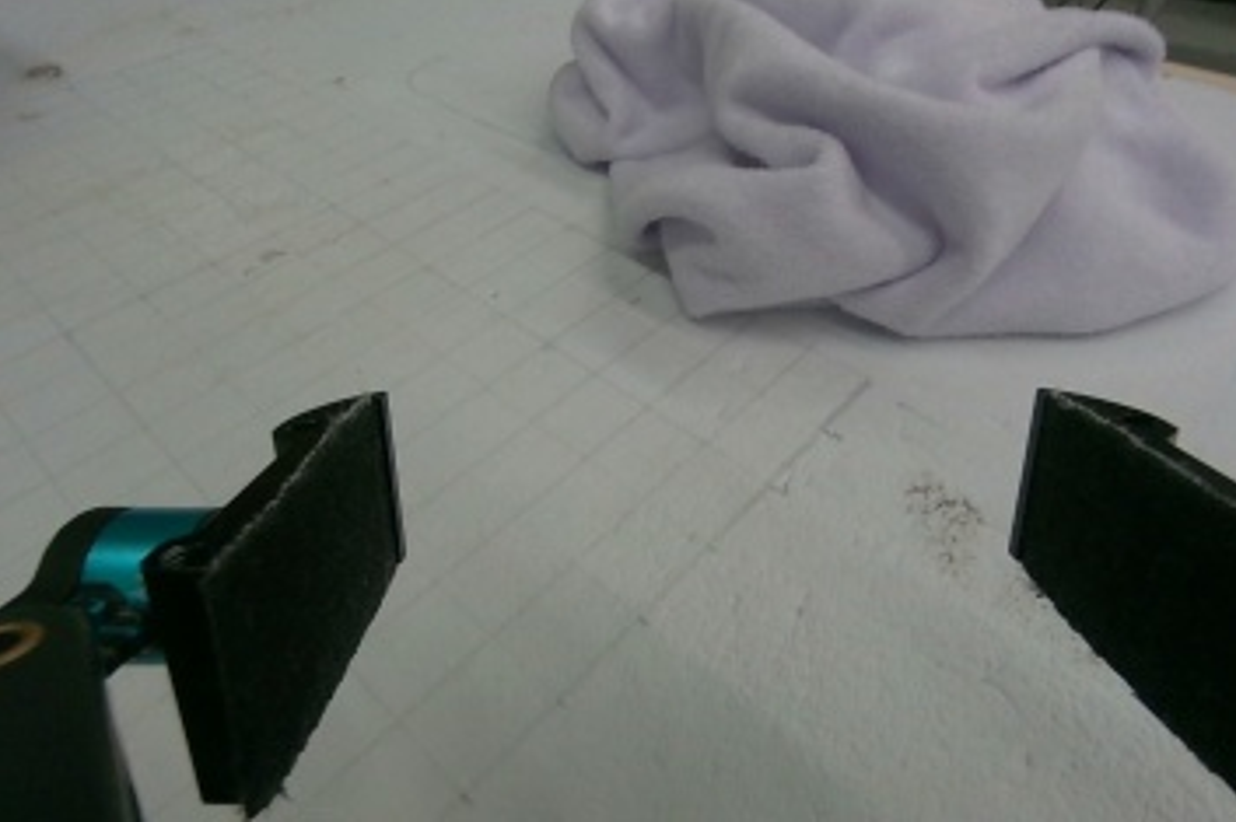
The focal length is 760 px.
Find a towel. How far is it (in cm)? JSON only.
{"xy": [901, 148], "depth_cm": 19.7}
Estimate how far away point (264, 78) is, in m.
0.36
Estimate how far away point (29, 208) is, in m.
0.28
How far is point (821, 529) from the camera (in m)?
0.18
